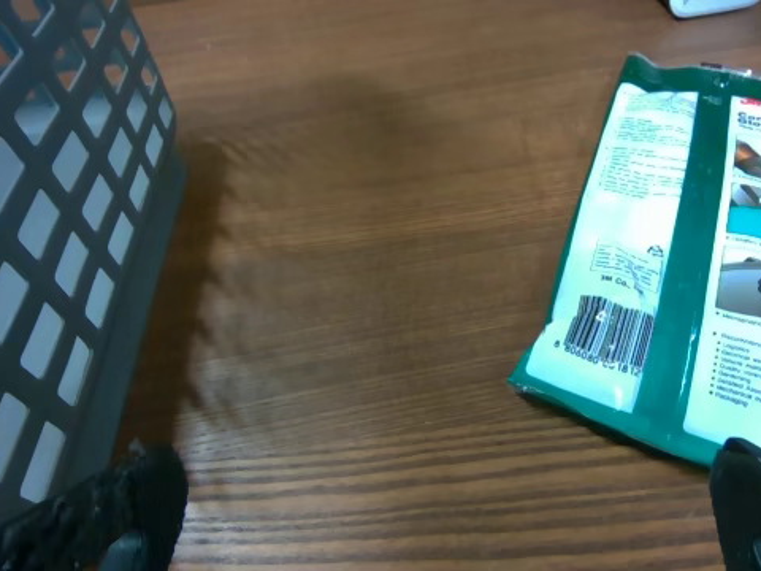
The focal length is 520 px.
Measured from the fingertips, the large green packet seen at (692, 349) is 169 mm away.
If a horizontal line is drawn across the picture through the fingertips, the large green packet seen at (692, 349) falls above it.
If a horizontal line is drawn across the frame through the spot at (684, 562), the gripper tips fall above it.
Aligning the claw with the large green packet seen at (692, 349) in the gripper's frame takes 106 mm right and 52 mm down.
